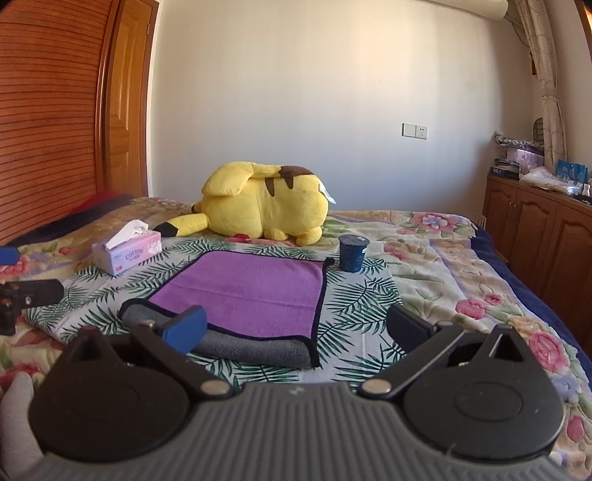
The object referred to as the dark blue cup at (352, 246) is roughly 8.0 cm long.
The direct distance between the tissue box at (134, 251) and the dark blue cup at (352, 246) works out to 46.8 cm.
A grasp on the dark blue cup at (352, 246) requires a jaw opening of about 5.3 cm.
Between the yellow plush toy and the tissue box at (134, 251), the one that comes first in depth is the tissue box.
